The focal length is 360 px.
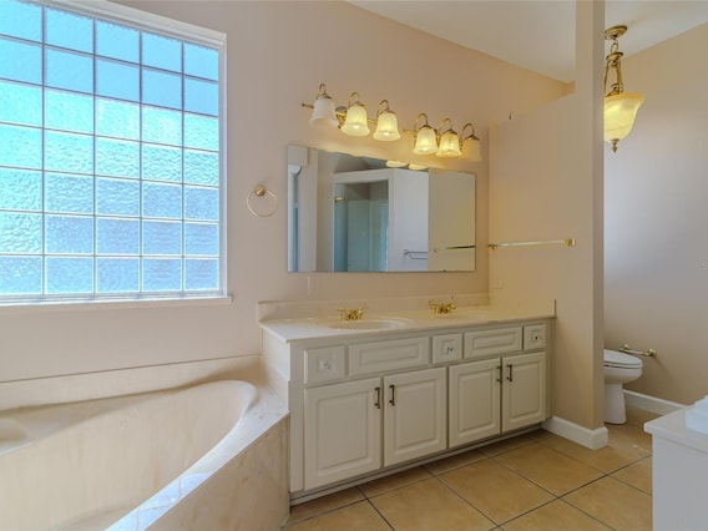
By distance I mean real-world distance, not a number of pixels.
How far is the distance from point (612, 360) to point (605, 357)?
0.08 meters

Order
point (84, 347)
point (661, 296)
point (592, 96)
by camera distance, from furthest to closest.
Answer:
point (661, 296), point (592, 96), point (84, 347)

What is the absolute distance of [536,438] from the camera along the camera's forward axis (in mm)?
2352

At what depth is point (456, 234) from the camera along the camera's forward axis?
2767 millimetres

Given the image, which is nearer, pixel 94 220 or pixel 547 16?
pixel 94 220

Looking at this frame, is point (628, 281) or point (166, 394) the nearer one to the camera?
point (166, 394)

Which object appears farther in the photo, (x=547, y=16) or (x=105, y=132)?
(x=547, y=16)

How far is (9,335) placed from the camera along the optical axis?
1564 mm

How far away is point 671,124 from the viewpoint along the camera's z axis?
262 cm

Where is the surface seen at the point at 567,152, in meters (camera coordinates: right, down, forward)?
(1.38, -0.73, 2.32)

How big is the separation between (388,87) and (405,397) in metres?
2.01

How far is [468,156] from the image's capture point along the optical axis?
2590mm

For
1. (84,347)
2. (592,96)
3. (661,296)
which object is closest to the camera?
(84,347)

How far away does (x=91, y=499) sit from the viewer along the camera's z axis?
147cm

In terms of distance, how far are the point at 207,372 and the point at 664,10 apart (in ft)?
12.0

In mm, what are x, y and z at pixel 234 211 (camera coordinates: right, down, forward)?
(-677, -307, 2004)

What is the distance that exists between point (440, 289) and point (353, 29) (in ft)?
6.20

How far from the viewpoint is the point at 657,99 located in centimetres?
271

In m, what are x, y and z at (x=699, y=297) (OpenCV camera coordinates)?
(2.37, 0.22, 2.48)

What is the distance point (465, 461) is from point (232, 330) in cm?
154

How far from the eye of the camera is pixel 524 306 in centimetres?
263

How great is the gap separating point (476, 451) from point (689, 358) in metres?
1.72

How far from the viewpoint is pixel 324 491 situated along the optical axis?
173cm
